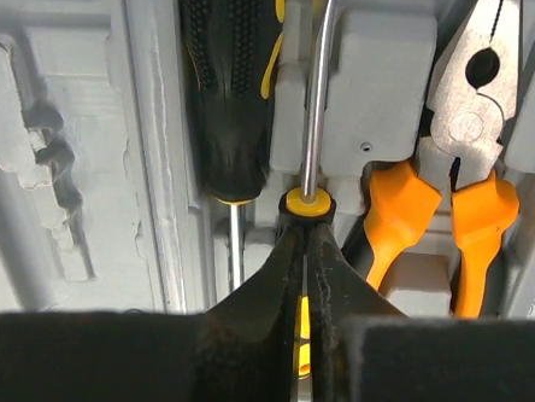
(1) Q: lateral offset of the orange-handled pliers at (x=474, y=85) from the end effector's fingertips. [meters] Tell me briefly.
Solution: Probably 0.044 m right.
(2) How far should the hand move laterally to line up with the screwdriver at (x=233, y=1)? [meters] Tell me briefly.
Solution: Something like 0.016 m left.
(3) How far must I push the gripper forward so the fingertips line up with the screwdriver at (x=233, y=1)? [meters] Tell me briefly.
Solution: Approximately 0.017 m.
(4) Please estimate how far the orange-handled pliers at (x=474, y=85) lies ahead of the gripper tips along its pointing axis. [meters] Tell me briefly.
Solution: Estimated 0.016 m.
